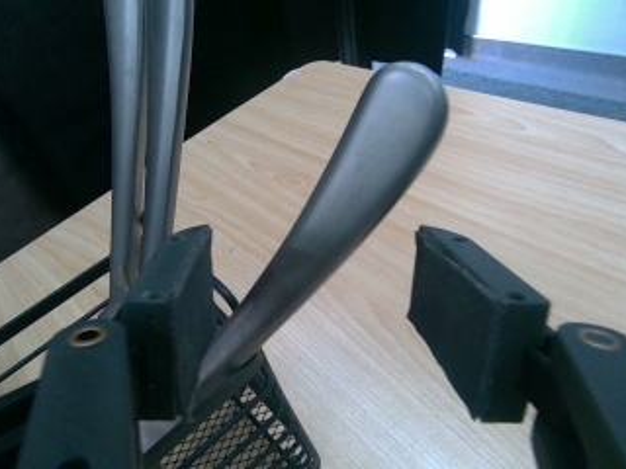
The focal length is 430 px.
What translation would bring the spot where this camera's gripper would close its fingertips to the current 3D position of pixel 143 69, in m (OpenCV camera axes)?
(-0.048, -0.057, 0.007)

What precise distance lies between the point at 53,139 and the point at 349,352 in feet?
3.565

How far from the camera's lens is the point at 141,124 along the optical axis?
12.7 centimetres

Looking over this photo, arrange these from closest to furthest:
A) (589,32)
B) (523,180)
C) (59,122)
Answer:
1. (523,180)
2. (59,122)
3. (589,32)

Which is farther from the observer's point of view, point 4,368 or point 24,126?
point 24,126

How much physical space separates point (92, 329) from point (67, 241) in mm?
377

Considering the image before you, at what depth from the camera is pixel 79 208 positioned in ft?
3.826

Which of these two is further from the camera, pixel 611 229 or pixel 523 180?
pixel 523 180

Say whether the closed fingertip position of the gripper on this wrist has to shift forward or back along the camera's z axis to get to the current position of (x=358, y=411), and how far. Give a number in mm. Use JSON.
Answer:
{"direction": "forward", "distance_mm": 123}

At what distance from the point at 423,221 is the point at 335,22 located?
4.319 feet

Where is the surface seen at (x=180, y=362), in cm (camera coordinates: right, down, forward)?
(-2.3, 2.2, 7.3)

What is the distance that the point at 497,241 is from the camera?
304mm

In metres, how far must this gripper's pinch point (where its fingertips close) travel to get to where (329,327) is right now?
0.172

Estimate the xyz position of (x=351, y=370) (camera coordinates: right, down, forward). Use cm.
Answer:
(2.2, 8.0, 25.3)

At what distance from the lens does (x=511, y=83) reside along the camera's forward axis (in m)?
1.615

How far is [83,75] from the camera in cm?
101.9

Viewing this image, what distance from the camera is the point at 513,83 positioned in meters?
1.613

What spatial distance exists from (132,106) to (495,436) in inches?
8.71

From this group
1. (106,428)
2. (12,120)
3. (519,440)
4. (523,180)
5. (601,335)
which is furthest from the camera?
(12,120)

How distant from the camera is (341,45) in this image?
58.29 inches

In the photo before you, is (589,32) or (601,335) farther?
(589,32)

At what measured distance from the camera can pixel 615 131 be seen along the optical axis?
0.365 meters

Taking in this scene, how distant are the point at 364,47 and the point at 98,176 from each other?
0.966 meters

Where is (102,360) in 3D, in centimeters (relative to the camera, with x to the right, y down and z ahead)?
(-3.1, 1.9, 6.0)

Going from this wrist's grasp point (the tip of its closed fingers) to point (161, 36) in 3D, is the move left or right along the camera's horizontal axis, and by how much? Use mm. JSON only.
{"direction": "left", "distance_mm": 39}

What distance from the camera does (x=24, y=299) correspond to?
1.121ft
